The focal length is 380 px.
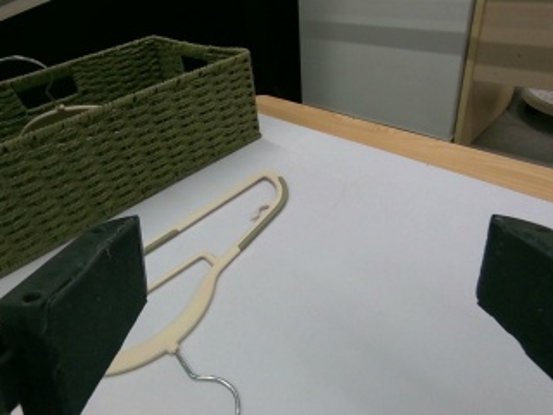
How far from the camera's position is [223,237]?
0.38 m

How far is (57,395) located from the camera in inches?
2.48

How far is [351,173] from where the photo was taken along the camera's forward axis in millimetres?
438

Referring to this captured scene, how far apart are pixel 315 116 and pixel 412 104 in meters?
1.07

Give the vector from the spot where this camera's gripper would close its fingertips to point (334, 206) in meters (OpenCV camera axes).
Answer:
(0.051, -0.007, 0.281)

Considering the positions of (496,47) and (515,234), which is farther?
(496,47)

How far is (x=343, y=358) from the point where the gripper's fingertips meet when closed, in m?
0.18

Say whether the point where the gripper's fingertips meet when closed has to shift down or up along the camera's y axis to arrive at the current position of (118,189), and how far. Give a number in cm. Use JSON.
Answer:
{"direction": "up", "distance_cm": 2.7}

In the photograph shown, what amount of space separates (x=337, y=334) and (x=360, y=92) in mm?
1540

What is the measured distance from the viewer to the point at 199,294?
0.32 m

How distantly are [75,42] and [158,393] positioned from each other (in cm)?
100.2

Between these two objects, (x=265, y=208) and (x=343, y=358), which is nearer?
(x=343, y=358)

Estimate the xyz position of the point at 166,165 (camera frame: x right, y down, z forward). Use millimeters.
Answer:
(-132, -51, 452)

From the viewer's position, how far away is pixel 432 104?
57.66 inches

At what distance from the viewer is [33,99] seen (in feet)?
1.91

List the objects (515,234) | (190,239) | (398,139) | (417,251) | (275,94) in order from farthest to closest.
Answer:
(275,94) → (398,139) → (190,239) → (417,251) → (515,234)

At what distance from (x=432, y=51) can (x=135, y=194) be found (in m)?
1.30

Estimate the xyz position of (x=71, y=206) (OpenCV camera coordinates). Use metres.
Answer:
(-0.214, -0.001, 0.391)

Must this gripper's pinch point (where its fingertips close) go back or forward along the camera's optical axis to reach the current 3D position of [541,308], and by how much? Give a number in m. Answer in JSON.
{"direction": "back", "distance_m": 0.038}

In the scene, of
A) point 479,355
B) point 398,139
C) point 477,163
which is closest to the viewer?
point 479,355

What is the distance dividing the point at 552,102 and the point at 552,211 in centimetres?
154.8

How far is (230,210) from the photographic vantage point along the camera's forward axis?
1.352 feet

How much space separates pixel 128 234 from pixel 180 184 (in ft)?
1.28

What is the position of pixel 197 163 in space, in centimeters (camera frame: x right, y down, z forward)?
(-10.1, -5.6, 48.2)

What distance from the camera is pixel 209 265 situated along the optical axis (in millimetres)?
349

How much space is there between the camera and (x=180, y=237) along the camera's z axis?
386 millimetres
